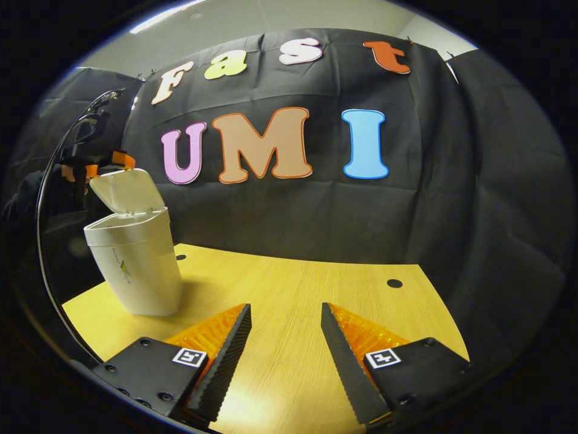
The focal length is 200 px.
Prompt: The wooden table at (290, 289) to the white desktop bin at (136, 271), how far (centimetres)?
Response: 40.3 cm.

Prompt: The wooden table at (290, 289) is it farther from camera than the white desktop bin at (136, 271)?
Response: Yes.

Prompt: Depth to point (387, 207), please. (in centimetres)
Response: 58.3 cm.

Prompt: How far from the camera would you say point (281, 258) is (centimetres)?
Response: 73.2 cm.

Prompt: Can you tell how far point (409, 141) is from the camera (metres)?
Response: 0.508 m.

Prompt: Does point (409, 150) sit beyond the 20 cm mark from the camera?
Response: Yes.

